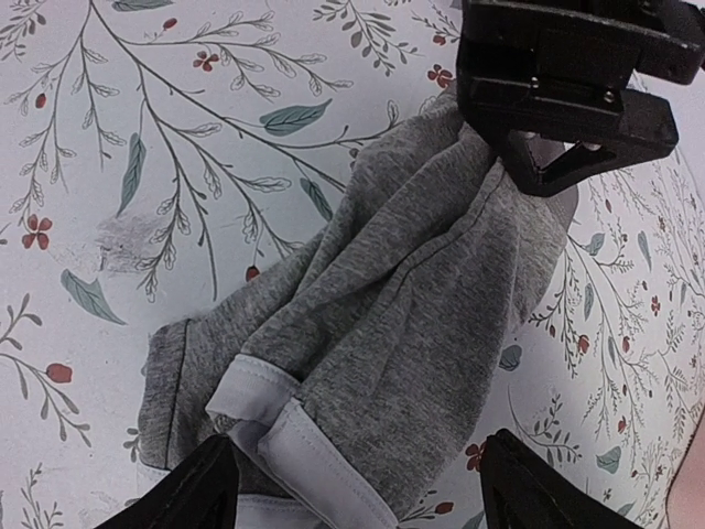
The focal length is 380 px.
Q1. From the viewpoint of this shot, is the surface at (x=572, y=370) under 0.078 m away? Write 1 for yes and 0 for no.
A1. 0

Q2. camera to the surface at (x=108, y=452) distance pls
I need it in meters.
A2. 0.104 m

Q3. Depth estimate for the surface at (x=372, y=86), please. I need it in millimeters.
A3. 171 mm

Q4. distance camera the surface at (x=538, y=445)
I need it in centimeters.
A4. 16.5 cm

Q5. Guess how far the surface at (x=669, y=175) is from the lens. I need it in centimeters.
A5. 28.2 cm

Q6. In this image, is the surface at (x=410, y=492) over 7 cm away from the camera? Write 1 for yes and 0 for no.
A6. 1

